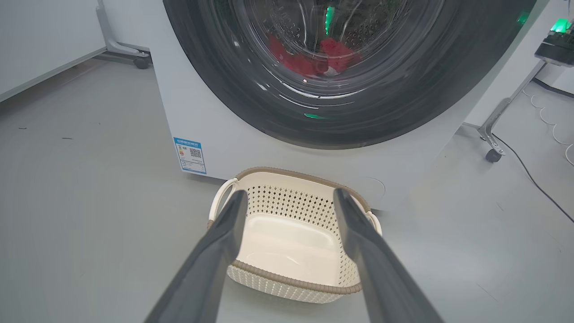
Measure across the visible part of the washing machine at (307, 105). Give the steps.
True size ≈ 56.3 cm
Edge pixels: (163, 105), (474, 105)
Size in pixels = 474 - 163 = 311 px
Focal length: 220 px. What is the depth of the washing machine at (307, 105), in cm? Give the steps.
Distance from the camera = focal length * true size / size in pixels = 220 * 56.3 / 311 = 39.8 cm
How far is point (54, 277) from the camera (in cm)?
33.8
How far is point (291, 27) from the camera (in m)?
0.404
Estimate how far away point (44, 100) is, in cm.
57.8
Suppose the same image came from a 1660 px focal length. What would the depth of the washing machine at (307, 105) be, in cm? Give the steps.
Distance from the camera = focal length * true size / size in pixels = 1660 * 56.3 / 311 = 300.5 cm
